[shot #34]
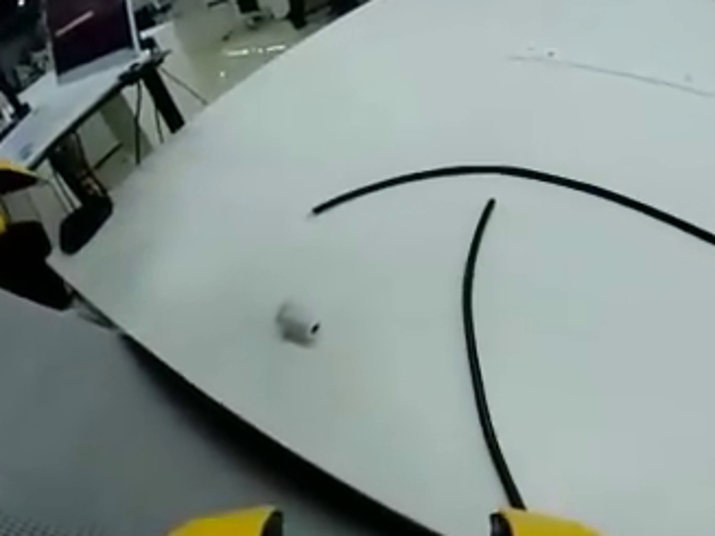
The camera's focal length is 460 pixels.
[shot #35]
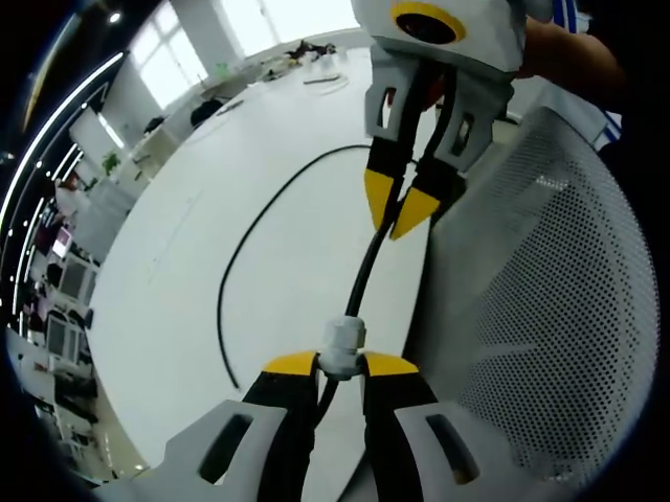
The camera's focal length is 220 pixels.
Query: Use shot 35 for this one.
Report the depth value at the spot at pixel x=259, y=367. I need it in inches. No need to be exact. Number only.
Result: 10
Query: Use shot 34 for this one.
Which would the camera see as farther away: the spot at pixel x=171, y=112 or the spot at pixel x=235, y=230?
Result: spot at pixel x=171, y=112
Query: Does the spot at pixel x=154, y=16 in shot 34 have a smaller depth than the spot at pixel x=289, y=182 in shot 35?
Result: No
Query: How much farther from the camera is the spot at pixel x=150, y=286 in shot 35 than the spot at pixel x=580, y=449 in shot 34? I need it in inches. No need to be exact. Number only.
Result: 7
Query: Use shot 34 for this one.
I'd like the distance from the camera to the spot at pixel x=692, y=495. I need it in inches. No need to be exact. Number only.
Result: 7
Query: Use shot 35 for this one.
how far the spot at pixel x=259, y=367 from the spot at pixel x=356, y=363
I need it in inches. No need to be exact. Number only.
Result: 9
